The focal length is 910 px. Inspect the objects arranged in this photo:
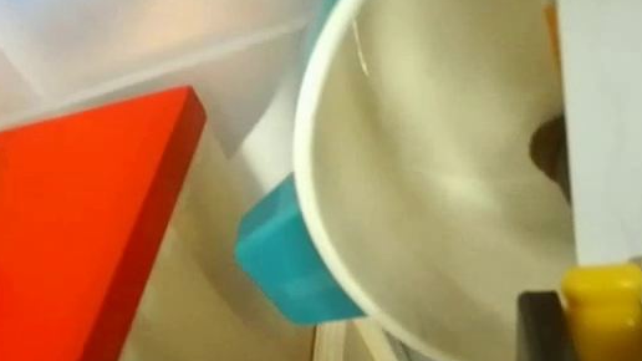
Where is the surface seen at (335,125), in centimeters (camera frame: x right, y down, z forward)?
(0.3, -1.0, 17.7)

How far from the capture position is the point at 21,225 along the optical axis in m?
0.19

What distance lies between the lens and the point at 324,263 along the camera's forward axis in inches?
7.19

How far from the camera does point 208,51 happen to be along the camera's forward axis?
221mm

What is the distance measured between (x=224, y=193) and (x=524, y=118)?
7.4 centimetres

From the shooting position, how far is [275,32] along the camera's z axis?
0.22m

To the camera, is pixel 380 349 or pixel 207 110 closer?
pixel 207 110

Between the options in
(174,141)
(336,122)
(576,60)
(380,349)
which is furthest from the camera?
(380,349)

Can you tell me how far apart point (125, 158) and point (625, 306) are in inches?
4.26

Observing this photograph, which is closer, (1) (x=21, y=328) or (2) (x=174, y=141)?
(1) (x=21, y=328)

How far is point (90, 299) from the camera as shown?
0.17 m

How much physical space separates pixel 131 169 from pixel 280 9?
50 millimetres

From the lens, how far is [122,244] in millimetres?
176

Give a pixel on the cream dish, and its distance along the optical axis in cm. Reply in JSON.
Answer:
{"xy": [436, 126], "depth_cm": 22.3}

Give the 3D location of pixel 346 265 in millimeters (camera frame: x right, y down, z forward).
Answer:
(5, 16, 176)

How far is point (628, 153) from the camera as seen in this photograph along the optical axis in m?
0.16

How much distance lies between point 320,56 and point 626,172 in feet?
0.19

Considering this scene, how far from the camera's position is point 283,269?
185 millimetres
